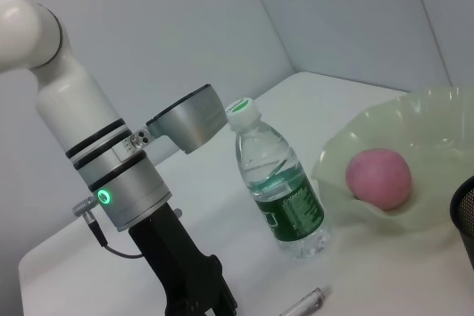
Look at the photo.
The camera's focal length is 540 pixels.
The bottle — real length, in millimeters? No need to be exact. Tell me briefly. Somewhere around 181 mm.
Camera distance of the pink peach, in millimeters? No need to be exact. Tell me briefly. Roughly 540 mm.
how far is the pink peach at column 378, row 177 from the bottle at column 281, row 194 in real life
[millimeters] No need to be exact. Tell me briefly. Roughly 99 mm.
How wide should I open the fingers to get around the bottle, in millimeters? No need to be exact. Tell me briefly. Looks like 58 mm.
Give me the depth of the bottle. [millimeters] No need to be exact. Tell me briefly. 528 mm, roughly.
